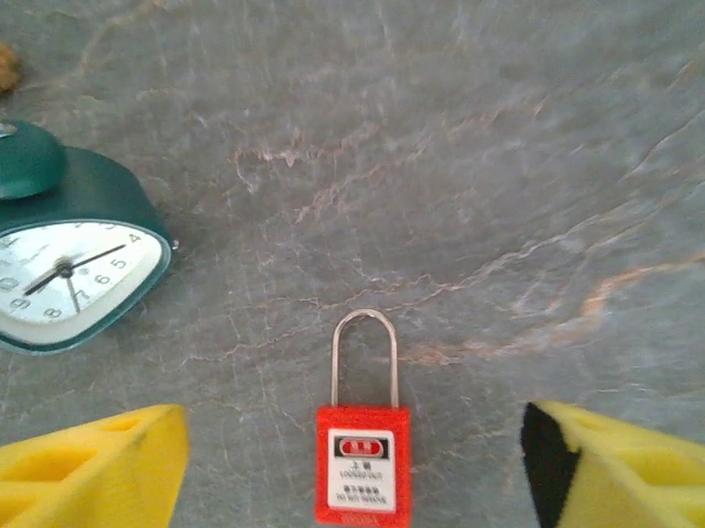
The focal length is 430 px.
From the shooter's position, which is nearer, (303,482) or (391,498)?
(391,498)

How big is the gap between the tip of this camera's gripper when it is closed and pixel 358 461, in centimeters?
9.3

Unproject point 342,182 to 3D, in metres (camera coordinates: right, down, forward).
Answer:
(-0.003, -0.043, 0.223)

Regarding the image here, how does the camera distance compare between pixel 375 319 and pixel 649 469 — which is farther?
pixel 375 319

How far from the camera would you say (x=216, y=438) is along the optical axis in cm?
20.9

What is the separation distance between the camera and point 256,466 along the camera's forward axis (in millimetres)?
203

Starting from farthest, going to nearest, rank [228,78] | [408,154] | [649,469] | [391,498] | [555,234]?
[228,78], [408,154], [555,234], [391,498], [649,469]

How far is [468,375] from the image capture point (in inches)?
7.57

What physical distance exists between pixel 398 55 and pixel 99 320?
20.6 centimetres

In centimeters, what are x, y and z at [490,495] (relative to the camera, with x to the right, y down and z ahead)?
(6.1, 9.7, 18.1)

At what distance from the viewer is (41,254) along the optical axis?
180 mm

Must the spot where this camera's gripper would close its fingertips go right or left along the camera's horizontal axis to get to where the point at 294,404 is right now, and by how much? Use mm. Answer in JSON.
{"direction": "left", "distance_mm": 26}

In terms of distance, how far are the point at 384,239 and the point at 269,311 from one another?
0.223 feet

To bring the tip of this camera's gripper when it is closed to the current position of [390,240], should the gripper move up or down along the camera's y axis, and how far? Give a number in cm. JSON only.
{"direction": "up", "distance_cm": 4.7}

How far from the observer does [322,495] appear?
17.5 centimetres

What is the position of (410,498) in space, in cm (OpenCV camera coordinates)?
(2.7, 10.2, 18.7)

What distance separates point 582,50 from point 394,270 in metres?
0.143

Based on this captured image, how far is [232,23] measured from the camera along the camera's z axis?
0.257 m

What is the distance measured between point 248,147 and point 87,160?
79 mm

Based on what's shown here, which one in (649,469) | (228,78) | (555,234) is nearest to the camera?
(649,469)

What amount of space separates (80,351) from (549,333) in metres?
0.238

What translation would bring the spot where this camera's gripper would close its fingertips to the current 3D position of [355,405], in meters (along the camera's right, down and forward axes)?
(0.003, 0.030, 0.106)

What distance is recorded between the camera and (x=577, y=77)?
0.210 metres

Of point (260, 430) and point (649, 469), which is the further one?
point (260, 430)

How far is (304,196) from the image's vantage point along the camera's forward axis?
225 mm

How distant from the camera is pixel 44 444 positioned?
74mm

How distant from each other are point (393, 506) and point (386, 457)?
1.8cm
